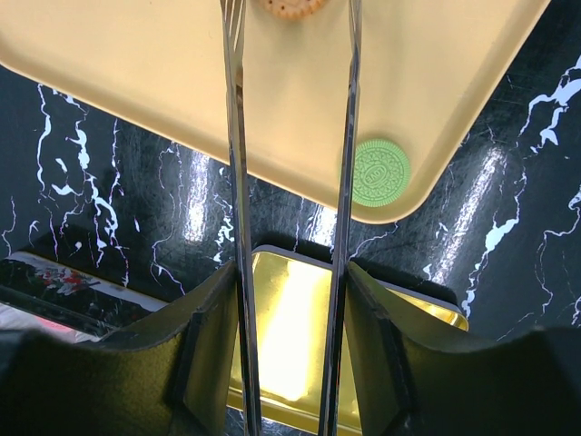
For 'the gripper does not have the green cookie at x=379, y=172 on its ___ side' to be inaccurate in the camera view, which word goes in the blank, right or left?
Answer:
Right.
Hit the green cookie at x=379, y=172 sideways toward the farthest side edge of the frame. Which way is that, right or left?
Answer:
Left.
